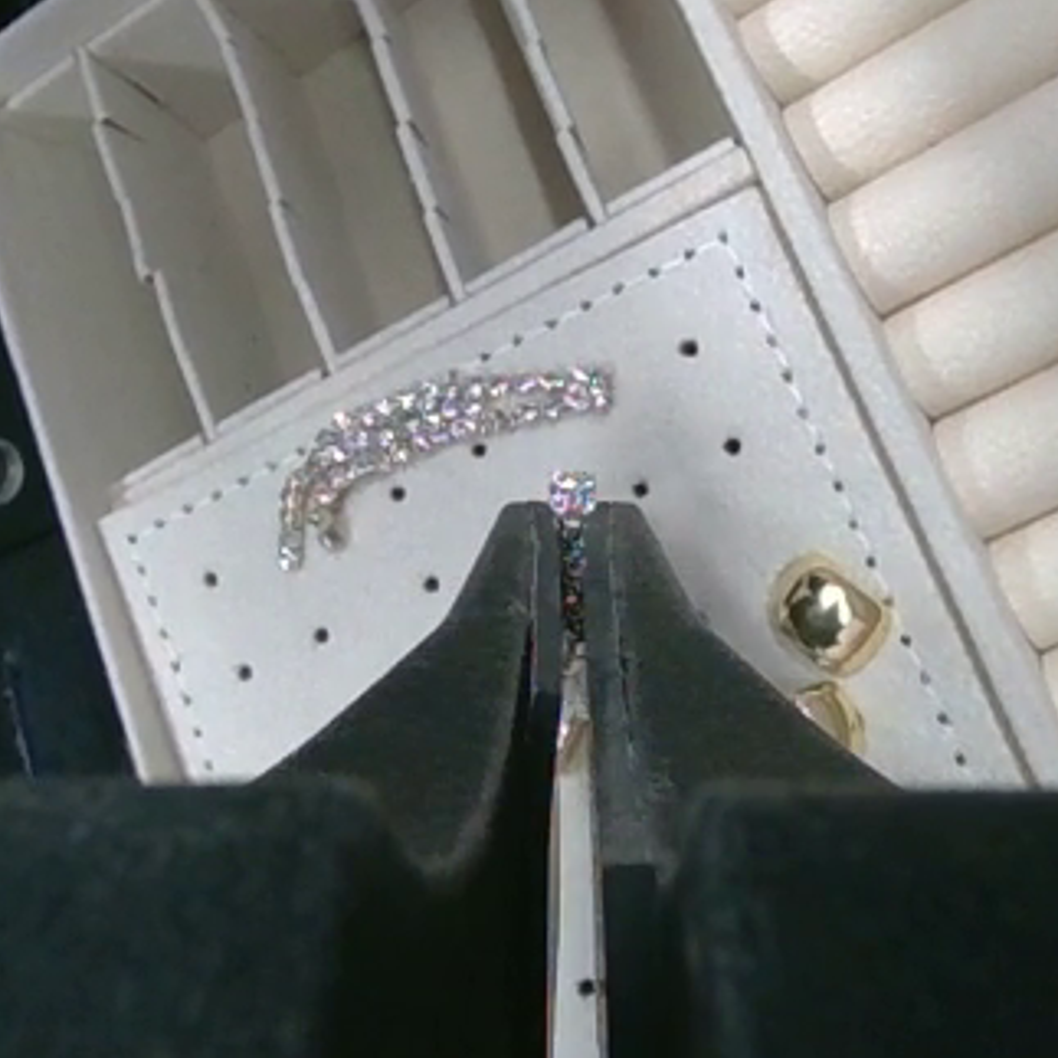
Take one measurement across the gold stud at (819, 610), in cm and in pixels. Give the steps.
Real span ≈ 1.2 cm
Opposite edges: (781, 582), (873, 651)
Apparent span = √((873 − 781)² + (651 − 582)²) = 115 px
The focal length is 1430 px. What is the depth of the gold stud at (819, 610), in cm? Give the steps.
Depth = focal length × real span ÷ apparent span = 1430 × 1.2 ÷ 115 = 14.9 cm
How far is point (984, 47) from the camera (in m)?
0.16
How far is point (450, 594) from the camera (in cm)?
16.9
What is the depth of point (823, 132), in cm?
16.6
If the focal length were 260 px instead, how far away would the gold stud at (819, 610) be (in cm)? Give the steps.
Depth = focal length × real span ÷ apparent span = 260 × 1.2 ÷ 115 = 2.7 cm
